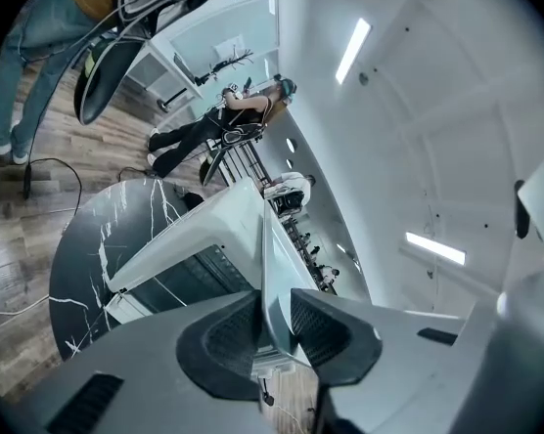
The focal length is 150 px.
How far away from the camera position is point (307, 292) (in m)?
0.097

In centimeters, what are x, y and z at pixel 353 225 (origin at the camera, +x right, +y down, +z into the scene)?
(203.1, 20.2, 341.3)

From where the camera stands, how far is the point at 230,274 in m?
0.448

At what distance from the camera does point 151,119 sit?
4.954 ft

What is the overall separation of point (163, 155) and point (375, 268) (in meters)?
5.138

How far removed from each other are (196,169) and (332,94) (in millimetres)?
3374

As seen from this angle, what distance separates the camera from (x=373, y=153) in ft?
9.212

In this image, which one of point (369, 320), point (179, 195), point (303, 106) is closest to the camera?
point (369, 320)

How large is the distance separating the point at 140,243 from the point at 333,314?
38.0 centimetres

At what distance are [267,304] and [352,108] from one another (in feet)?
12.955

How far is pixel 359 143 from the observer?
112.72 inches

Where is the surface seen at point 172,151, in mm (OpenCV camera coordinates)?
(-1035, -694, 1314)

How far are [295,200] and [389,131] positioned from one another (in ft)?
8.718

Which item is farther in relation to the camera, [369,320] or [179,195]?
[179,195]

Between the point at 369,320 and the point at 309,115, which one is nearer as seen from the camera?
the point at 369,320

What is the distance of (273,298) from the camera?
4.02 inches

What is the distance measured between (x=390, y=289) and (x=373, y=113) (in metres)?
4.984

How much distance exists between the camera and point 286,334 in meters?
0.091

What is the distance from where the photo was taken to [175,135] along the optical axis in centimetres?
133.3

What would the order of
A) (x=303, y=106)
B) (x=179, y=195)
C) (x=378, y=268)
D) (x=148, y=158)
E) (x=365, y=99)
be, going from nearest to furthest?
(x=179, y=195)
(x=148, y=158)
(x=365, y=99)
(x=303, y=106)
(x=378, y=268)

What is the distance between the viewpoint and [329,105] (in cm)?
283.1

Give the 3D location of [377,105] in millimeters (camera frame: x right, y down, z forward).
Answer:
(2112, -2282, 2200)

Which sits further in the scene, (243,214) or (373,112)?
(373,112)
